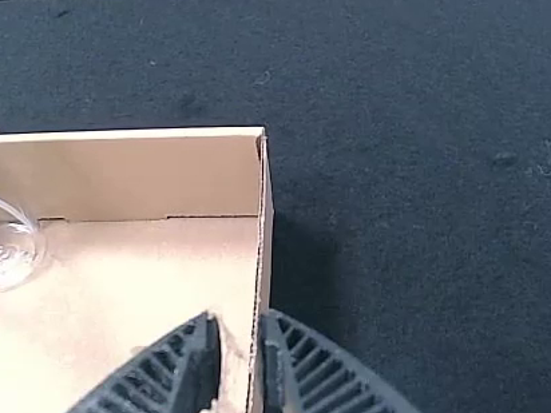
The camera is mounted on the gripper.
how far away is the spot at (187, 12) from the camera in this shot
37.4cm
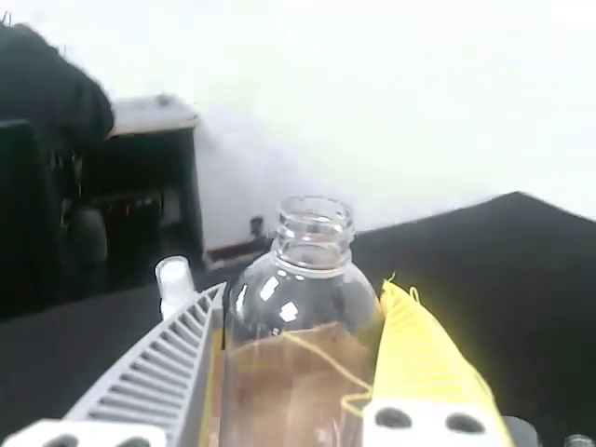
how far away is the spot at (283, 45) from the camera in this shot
126.2cm
